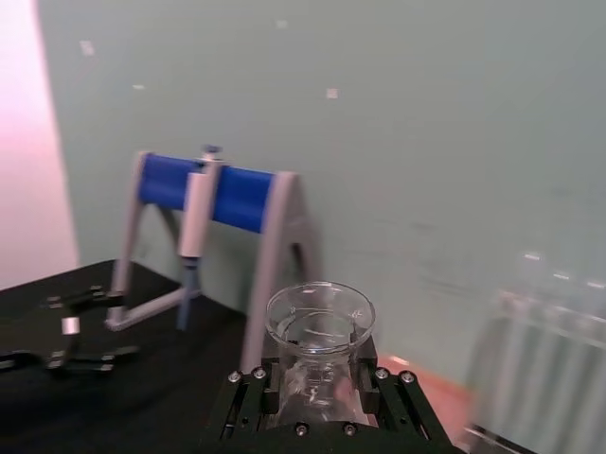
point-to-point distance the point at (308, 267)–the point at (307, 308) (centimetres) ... 30
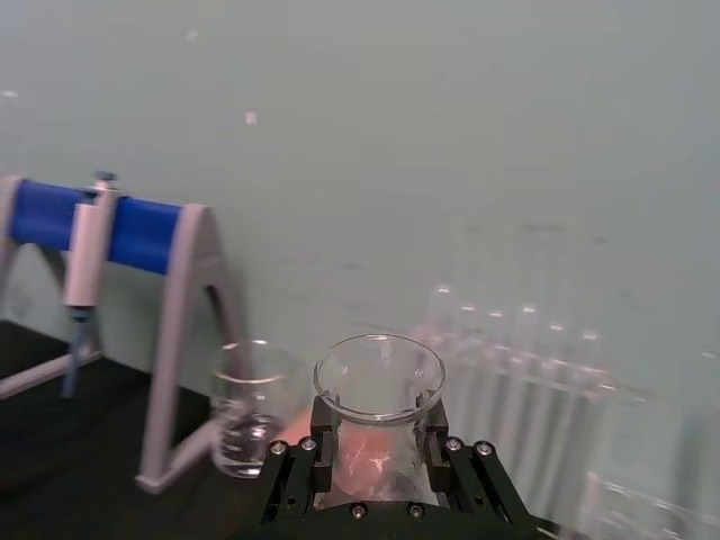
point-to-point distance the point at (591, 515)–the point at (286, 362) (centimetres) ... 32
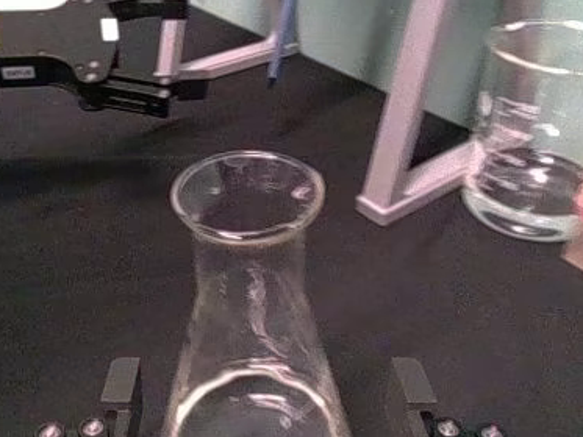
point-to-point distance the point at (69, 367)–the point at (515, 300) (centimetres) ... 25
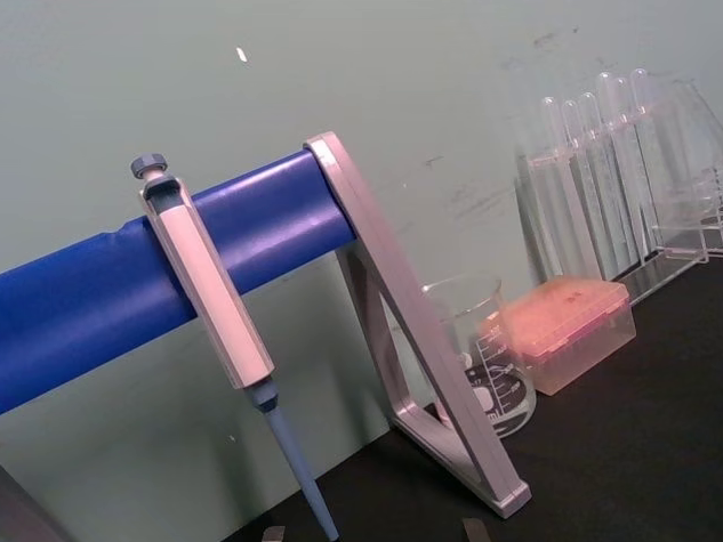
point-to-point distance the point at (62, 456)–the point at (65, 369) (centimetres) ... 20
